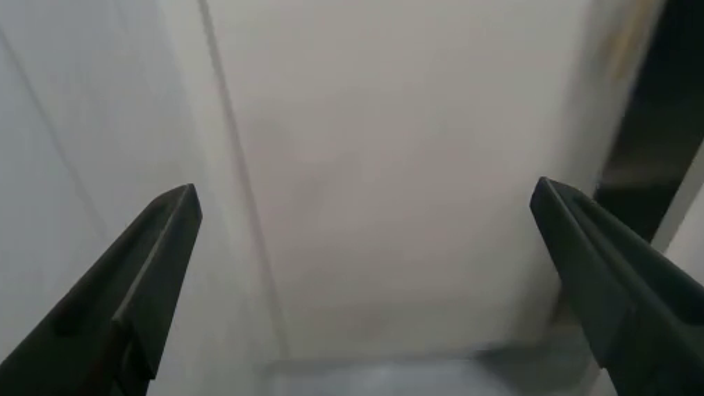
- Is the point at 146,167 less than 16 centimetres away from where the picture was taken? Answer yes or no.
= No.
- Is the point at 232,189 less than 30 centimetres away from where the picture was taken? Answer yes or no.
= No.
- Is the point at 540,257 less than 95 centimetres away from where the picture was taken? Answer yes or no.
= Yes.
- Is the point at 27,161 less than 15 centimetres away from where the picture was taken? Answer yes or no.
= No.
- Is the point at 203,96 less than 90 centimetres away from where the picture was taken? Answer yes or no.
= Yes.
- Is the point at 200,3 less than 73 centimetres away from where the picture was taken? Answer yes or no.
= Yes.
